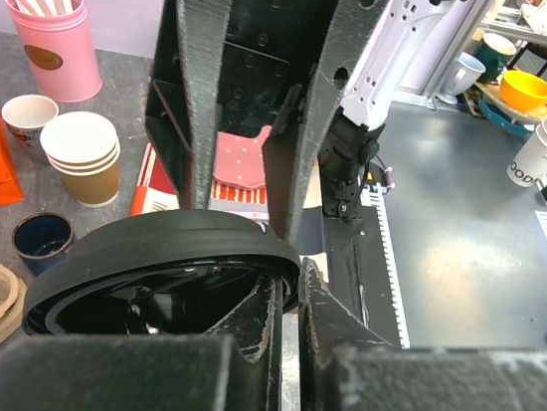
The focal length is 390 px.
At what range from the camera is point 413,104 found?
2.939 feet

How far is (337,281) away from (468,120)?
0.571m

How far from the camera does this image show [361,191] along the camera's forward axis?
2.273 ft

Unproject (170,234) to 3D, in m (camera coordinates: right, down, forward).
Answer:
(-0.027, 0.008, 0.102)

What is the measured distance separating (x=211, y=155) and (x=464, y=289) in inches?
23.51

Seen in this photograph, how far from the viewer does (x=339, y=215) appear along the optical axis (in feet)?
2.144

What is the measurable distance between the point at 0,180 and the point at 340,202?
49.6cm

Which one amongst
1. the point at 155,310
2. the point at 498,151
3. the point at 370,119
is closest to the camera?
the point at 155,310

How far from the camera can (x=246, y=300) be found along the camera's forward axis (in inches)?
4.09

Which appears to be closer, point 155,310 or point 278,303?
point 278,303

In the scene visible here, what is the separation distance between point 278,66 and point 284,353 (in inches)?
5.72

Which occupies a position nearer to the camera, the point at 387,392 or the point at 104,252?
the point at 387,392

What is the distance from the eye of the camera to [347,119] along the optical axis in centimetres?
59.2

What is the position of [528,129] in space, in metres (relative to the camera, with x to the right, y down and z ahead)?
(0.555, -0.165, 0.818)

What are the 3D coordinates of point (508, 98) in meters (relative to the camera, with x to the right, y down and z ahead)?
(0.511, -0.234, 0.823)

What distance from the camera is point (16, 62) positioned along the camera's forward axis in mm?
748

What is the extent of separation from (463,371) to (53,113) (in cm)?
66.5

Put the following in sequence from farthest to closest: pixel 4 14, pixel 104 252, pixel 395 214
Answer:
pixel 4 14, pixel 395 214, pixel 104 252

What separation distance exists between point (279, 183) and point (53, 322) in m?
0.102

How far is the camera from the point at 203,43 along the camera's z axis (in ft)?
0.482

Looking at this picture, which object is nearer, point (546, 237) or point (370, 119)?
point (370, 119)

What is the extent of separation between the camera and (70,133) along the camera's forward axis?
519 millimetres

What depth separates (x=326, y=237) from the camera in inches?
24.91
